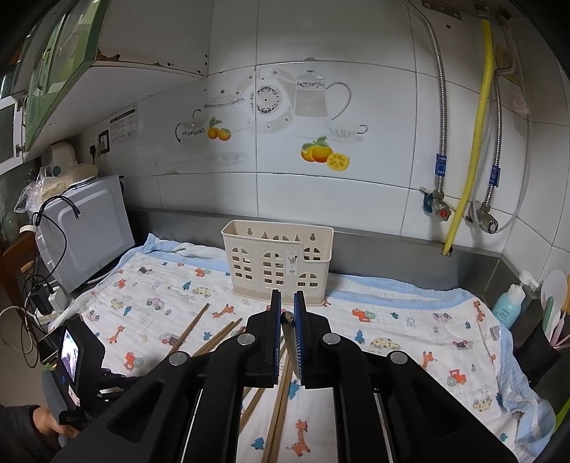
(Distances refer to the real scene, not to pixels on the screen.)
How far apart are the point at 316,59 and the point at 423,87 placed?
220 millimetres

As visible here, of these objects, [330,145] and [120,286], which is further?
[120,286]

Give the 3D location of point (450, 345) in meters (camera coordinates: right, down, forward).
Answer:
(0.311, 0.194, 0.289)

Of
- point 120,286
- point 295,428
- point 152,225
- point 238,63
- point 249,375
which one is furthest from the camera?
point 152,225

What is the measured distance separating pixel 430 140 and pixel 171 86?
2.048 ft

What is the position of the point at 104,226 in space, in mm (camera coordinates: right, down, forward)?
(-523, -46, 478)

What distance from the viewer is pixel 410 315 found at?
37.6cm

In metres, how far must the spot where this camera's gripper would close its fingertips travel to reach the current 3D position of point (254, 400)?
0.218

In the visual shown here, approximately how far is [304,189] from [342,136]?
0.140 meters

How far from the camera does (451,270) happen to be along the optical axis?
0.412 metres

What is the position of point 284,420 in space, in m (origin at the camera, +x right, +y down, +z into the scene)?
(0.000, 0.234, 0.217)

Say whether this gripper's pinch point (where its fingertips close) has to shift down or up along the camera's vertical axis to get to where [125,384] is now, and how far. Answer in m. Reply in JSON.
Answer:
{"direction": "down", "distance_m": 0.163}

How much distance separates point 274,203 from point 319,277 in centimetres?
20.7

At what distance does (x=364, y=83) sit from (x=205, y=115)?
0.364 m

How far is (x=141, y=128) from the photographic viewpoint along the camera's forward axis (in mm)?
490

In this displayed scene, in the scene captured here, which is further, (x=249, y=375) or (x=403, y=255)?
(x=403, y=255)

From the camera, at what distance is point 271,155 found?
0.446 m

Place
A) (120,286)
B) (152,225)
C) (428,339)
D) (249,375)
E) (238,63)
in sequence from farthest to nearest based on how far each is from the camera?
(152,225), (120,286), (238,63), (428,339), (249,375)

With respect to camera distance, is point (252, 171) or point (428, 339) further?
point (252, 171)

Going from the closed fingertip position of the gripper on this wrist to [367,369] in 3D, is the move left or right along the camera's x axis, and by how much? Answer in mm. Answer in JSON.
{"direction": "right", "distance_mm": 26}

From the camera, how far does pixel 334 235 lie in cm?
46.2

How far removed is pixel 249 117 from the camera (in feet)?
1.363

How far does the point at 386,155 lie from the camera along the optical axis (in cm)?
37.7

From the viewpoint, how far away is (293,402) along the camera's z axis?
0.794 ft

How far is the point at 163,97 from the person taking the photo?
43.1cm

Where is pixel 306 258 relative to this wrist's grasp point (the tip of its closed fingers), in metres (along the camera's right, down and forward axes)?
(0.040, -0.006, 0.276)

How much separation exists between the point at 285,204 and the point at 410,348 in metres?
0.393
